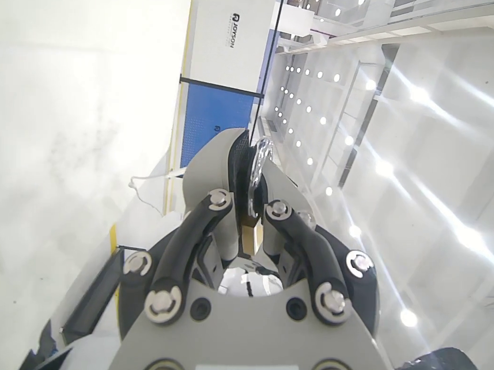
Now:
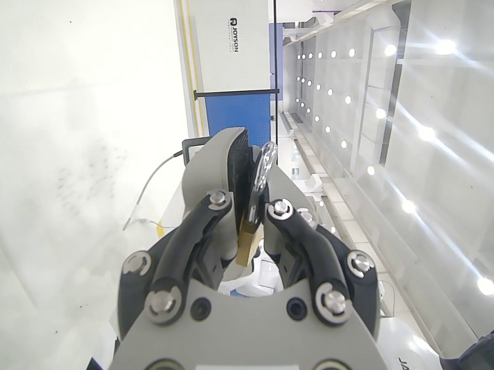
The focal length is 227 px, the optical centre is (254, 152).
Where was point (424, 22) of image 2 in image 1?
[406, 68]
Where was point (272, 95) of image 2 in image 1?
[256, 98]
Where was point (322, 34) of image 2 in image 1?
[313, 53]
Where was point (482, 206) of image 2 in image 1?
[418, 243]
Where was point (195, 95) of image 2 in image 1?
[180, 79]
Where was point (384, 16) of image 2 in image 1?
[373, 53]
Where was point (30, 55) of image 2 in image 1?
[58, 8]
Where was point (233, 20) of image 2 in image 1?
[236, 16]
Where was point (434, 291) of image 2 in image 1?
hidden
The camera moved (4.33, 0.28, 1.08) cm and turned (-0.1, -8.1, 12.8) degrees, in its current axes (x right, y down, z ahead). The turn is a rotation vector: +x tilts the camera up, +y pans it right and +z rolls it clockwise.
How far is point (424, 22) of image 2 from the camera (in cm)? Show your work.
Same point in image 1: (406, 68)
Lens distortion: too large to triangulate
Estimated depth ≈ 354.6 cm
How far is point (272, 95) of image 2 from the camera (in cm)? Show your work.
Same point in image 1: (256, 98)
Lens distortion: small
Without the rotation = (256, 98) rotated by (0.1, 8.1, -12.8) degrees = (276, 94)
Disparity in x = 276 - 272 = 4 px, too small to triangulate
Estimated depth ≈ 294.8 cm
